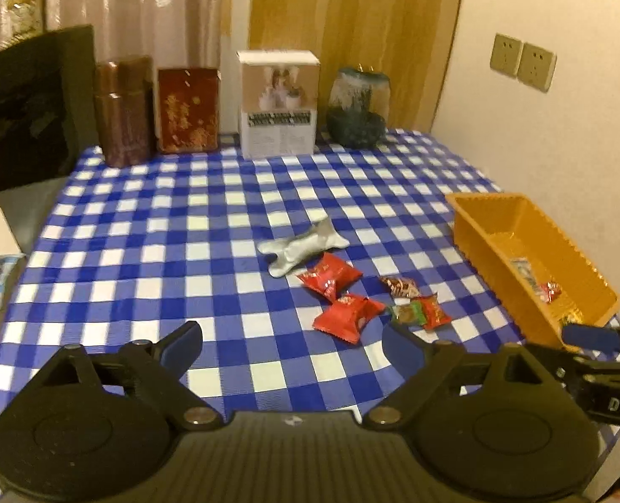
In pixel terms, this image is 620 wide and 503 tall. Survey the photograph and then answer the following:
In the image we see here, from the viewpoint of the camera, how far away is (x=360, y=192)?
49.7 cm

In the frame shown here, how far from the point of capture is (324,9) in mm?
497

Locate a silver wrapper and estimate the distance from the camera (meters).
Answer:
(301, 247), 0.360 meters

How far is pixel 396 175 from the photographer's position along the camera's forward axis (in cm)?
56.2

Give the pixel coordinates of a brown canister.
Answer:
(123, 109)

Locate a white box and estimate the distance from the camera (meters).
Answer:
(278, 103), 0.486 meters

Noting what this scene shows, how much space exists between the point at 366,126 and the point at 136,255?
0.48m

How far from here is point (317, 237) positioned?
1.223ft

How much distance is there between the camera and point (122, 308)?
0.27 metres

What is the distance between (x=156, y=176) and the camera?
46.2cm

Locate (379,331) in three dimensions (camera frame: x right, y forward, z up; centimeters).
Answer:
(7.0, 30.3, -8.0)

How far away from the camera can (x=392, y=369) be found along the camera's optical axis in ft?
0.90

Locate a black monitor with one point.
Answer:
(27, 105)

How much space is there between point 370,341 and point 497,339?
156 mm

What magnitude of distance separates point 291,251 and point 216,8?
48.79 inches

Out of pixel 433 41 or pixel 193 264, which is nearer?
pixel 193 264

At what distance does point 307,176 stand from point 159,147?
281 mm

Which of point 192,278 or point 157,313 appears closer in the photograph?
point 157,313

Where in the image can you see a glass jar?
(358,105)

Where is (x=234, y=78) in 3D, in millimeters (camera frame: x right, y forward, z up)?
(-145, 542, 344)

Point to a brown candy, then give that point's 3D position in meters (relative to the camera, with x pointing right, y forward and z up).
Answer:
[400,286], at (0.099, 0.332, -0.038)

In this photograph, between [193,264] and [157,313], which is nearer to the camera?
[157,313]

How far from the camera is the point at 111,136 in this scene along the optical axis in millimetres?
433
